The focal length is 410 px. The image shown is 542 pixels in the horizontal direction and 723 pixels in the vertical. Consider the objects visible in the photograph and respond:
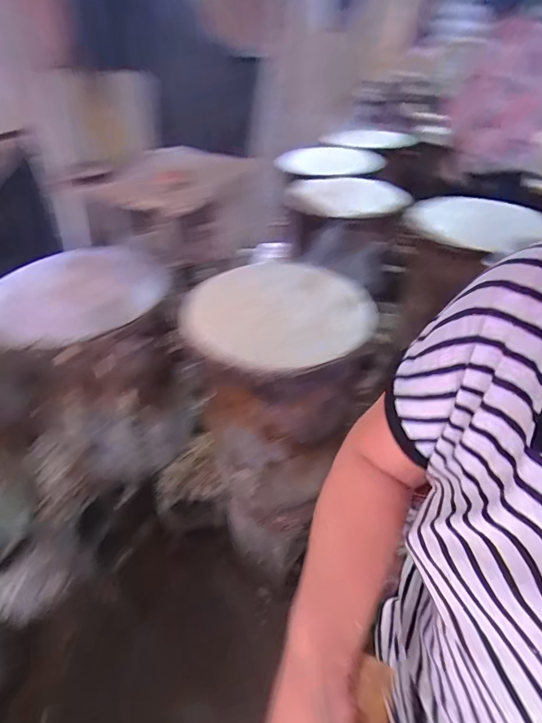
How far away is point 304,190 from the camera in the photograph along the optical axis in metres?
1.462

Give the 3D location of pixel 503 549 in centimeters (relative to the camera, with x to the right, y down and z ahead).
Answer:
(13.0, 10.5, 22.7)

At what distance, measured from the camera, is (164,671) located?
107.5 cm

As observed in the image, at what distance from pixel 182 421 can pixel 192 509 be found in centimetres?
30.4

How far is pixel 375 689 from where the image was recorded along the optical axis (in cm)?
31.9

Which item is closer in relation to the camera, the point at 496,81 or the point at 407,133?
the point at 496,81

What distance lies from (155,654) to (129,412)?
0.684 meters

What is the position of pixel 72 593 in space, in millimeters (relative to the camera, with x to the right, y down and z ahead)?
(-543, 633, 1108)

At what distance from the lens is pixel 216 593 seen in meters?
1.181

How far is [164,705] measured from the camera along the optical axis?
1.037 m

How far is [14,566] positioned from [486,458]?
1469 mm

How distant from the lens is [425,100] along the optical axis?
6.959ft

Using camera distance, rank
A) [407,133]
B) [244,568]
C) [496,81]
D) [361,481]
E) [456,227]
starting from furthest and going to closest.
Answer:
1. [407,133]
2. [496,81]
3. [456,227]
4. [244,568]
5. [361,481]

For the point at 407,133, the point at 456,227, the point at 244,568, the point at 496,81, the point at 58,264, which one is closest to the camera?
the point at 58,264

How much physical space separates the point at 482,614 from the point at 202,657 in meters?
1.135

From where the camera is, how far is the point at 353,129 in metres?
2.043

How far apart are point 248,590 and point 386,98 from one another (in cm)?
233.6

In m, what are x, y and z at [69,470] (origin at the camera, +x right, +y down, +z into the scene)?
(-0.541, 0.292, 1.093)

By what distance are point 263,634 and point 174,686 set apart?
0.861 ft

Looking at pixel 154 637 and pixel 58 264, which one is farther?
pixel 154 637

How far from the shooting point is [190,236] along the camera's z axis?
125.8 cm

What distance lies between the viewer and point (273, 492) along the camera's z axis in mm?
998

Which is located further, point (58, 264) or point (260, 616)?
point (260, 616)
